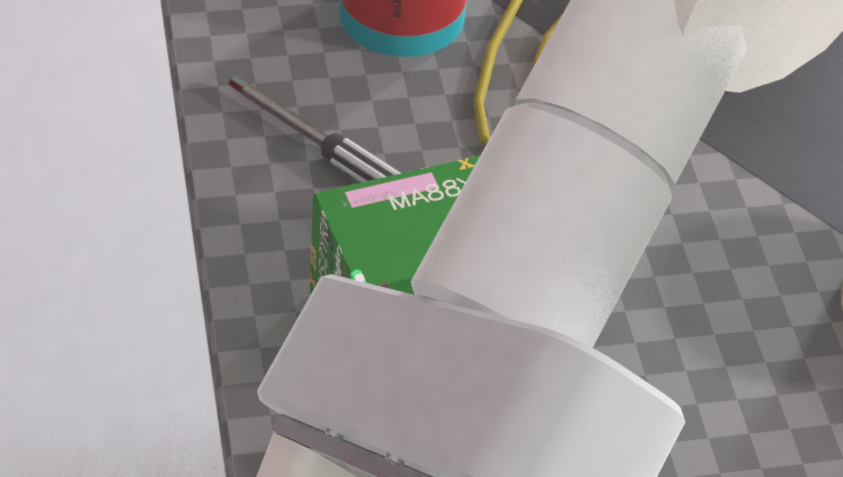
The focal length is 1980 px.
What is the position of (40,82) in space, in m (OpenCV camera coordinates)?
(-0.373, -0.152, 1.938)

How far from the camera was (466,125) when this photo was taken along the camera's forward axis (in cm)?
102.9

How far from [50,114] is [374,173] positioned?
0.989 m

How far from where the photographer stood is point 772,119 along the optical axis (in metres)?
1.046

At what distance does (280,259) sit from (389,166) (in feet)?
0.243

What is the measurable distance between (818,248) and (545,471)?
0.576m

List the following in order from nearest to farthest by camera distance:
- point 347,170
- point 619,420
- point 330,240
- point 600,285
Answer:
point 619,420, point 600,285, point 330,240, point 347,170

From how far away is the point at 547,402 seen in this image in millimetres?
442

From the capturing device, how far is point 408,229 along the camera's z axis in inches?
34.71

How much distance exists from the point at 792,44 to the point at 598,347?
0.421 m

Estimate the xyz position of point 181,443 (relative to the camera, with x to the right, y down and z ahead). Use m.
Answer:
(-0.201, 0.172, 1.663)

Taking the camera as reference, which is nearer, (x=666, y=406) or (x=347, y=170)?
(x=666, y=406)

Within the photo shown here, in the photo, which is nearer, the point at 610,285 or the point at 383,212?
the point at 610,285

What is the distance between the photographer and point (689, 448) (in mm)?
900

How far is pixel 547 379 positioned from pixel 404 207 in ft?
1.479

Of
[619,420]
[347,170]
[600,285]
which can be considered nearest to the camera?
[619,420]

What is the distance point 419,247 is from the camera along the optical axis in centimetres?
87.5

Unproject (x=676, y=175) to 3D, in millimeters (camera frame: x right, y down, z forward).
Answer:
(66, -16, 512)

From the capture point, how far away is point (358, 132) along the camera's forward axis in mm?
1021

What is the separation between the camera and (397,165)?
100.7 cm

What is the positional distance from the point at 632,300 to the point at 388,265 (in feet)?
0.487

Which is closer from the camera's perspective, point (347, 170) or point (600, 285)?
point (600, 285)

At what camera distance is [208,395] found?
1.699 metres
